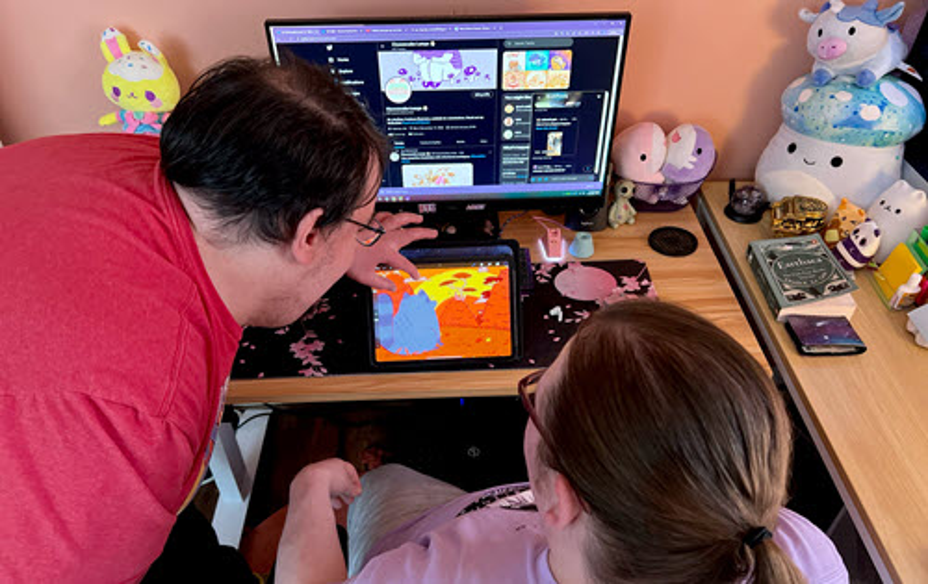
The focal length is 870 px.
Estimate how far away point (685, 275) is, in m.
1.449
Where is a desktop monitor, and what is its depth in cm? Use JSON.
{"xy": [481, 102], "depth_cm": 134.8}
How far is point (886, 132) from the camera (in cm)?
139.1
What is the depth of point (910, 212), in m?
1.364
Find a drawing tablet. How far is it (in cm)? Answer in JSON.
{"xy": [450, 308], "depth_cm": 135.0}
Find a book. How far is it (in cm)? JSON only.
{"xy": [800, 277], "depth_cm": 137.8}
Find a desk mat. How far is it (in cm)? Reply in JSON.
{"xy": [348, 323], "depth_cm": 139.2}
